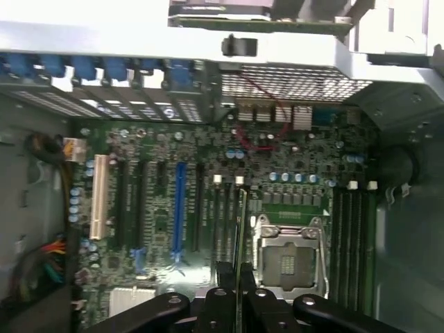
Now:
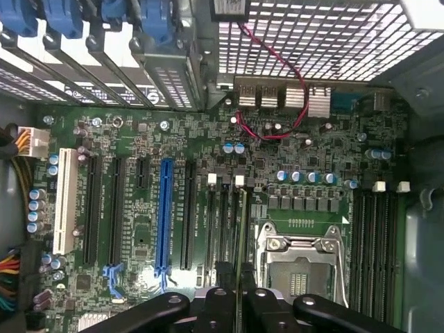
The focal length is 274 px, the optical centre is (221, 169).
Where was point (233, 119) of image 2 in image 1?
[234, 131]
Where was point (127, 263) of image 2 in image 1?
[148, 247]
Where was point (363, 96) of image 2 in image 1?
[340, 111]
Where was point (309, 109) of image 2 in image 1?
[294, 123]
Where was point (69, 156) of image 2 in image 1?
[102, 161]
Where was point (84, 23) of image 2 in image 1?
[129, 70]
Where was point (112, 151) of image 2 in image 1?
[136, 156]
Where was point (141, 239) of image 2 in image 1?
[159, 228]
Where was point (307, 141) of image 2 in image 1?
[294, 149]
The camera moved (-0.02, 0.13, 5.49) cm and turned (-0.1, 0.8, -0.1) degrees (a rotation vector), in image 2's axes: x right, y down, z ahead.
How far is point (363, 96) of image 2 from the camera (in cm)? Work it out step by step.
Same point in image 1: (340, 111)
Lens distortion: small
With the camera's turn undone = (340, 111) rotated by (0.1, -0.8, 0.1) degrees = (336, 111)
Shift in x = 336 - 363 = -27 px
Pixels from centre = 336 - 221 = 115 px
Depth = (focal length × move right - pixels from centre × move ahead) / shift = (274 × (-0.02) - 115 × 5.49) / (-27) = (-5.48 - 631.35) / (-27) = -636.83 / (-27) = 23.6 cm
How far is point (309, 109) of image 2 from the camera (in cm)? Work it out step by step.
Same point in image 1: (294, 123)
Lens distortion: small
With the camera's turn undone = (294, 123) rotated by (0.1, -0.8, 0.1) degrees = (290, 123)
Shift in x = 290 - 309 = -19 px
Pixels from centre = 290 - 221 = 69 px
Depth = (focal length × move right - pixels from centre × move ahead) / shift = (274 × (-0.02) - 69 × 5.49) / (-19) = (-5.48 - 378.81) / (-19) = -384.29 / (-19) = 20.2 cm
